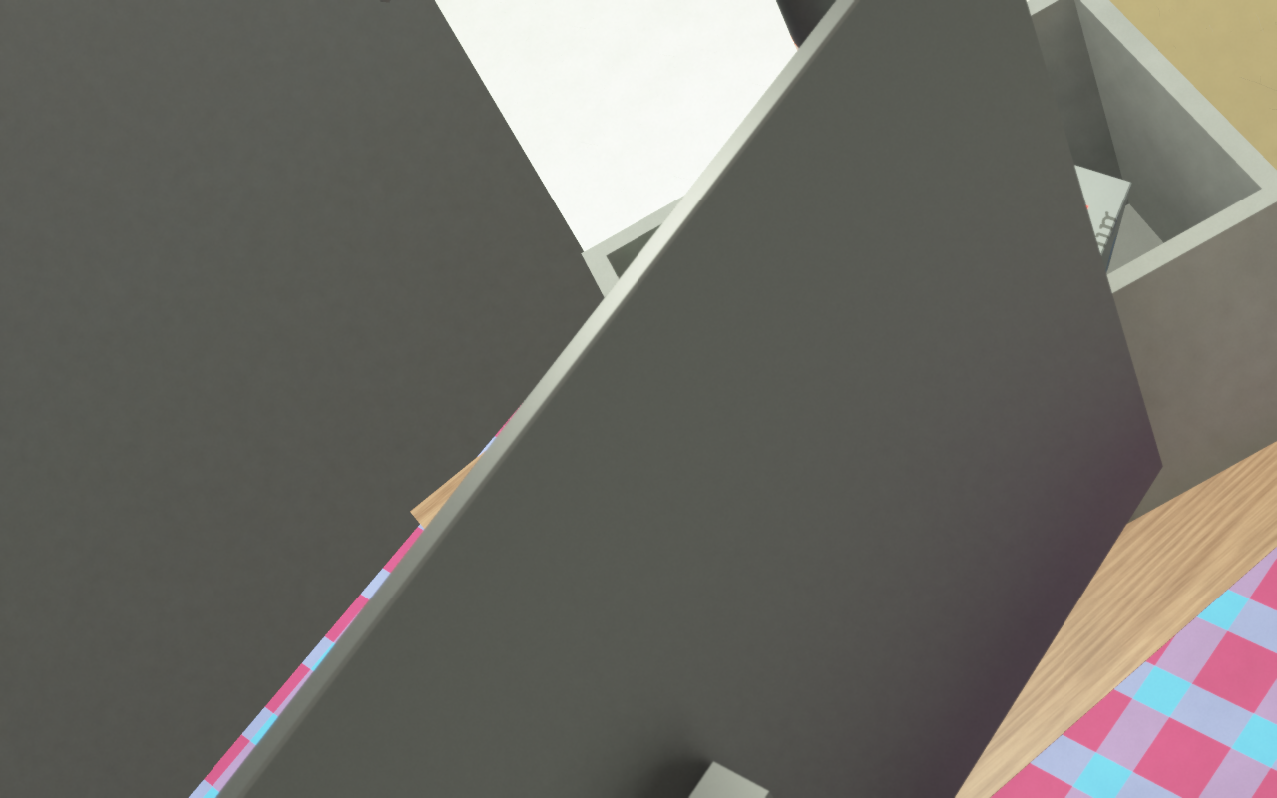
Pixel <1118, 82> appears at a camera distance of 1.022 m.
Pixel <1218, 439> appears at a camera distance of 0.991 m.
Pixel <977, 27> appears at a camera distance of 0.677 m.
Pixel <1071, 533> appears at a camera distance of 0.858 m.
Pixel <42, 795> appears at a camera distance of 1.460 m.
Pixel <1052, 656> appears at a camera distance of 0.983 m.
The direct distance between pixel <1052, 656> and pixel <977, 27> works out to 0.411 m.
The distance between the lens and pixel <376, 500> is 1.606 m.
